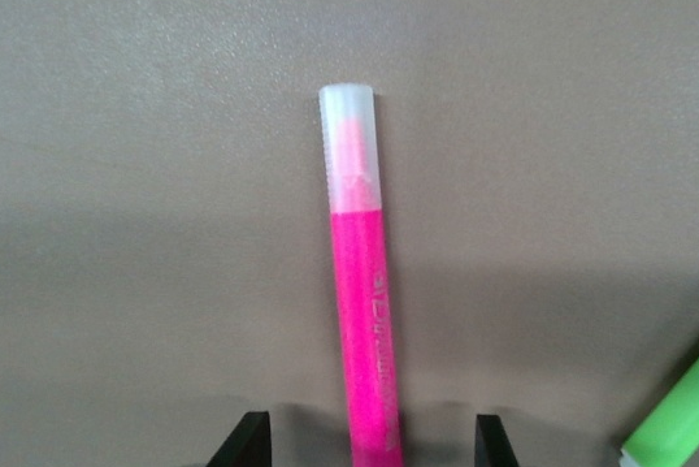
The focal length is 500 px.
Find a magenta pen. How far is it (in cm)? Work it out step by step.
Pixel: (347, 104)
Edges: (337, 304), (388, 300)
Size in pixels = sqrt((388 - 337)^2 + (304 - 300)^2) = 51 px
True size ≈ 1.5 cm
Depth = focal length * true size / size in pixels = 500 * 1.5 / 51 = 14.7 cm
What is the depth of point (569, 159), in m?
0.15
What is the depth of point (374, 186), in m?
0.14
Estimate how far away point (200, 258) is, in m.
0.16
